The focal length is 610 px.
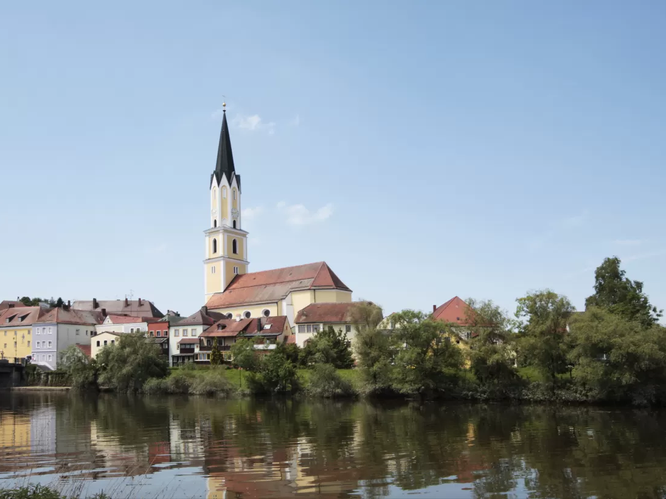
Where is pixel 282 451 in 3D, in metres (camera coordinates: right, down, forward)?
(-2.03, 8.14, 24.42)

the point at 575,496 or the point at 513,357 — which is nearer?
the point at 575,496

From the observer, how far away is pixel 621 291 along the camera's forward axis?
67.7 m

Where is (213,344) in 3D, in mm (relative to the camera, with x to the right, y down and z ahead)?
(-13657, 10959, 69388)

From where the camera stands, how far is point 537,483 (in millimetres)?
18348

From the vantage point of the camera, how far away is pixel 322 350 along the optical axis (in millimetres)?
57772

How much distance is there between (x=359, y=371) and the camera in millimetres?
51360

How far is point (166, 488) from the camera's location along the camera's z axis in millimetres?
18114

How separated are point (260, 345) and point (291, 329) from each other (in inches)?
288

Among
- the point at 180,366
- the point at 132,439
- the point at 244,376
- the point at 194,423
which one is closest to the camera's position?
the point at 132,439

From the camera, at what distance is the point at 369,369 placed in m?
50.5

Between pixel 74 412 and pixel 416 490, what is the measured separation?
3381 cm

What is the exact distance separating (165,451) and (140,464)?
117 inches

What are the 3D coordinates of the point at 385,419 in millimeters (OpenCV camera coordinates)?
(3162, 10188, 36631)

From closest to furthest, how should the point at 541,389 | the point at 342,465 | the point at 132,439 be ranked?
the point at 342,465
the point at 132,439
the point at 541,389

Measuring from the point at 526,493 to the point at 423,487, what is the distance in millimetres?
2839

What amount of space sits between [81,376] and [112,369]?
6.20m

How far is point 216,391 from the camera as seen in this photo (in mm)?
57581

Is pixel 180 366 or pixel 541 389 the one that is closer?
pixel 541 389

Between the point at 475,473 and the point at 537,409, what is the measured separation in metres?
22.9

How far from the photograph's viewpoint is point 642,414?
3665cm

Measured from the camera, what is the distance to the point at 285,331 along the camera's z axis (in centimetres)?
7174

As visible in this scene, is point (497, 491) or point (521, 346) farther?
point (521, 346)
